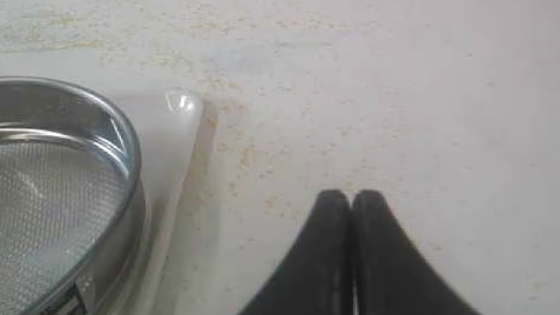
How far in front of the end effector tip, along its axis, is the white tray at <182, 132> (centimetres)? 27.1 centimetres.
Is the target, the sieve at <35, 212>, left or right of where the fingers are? Left.
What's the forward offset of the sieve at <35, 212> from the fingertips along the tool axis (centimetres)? 19.7 centimetres.
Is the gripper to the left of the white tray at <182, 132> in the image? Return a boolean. False
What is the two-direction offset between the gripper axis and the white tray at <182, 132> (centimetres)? 10.9 centimetres to the left / 10.1 centimetres down.
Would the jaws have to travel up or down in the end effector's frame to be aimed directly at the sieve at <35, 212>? Down.
